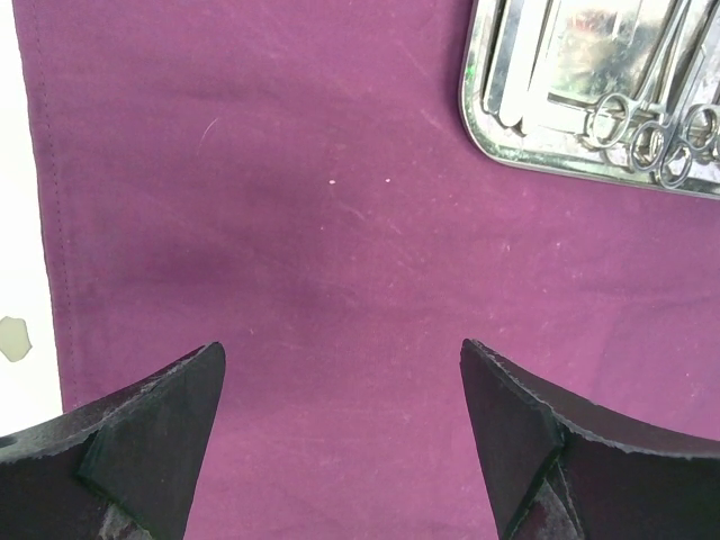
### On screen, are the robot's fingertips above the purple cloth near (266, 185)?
No

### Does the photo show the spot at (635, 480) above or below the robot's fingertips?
Below

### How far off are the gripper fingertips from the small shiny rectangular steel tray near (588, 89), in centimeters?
About 18.8 cm

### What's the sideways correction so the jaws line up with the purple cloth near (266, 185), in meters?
0.035 m to the left

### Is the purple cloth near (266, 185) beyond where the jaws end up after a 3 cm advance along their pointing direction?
Yes

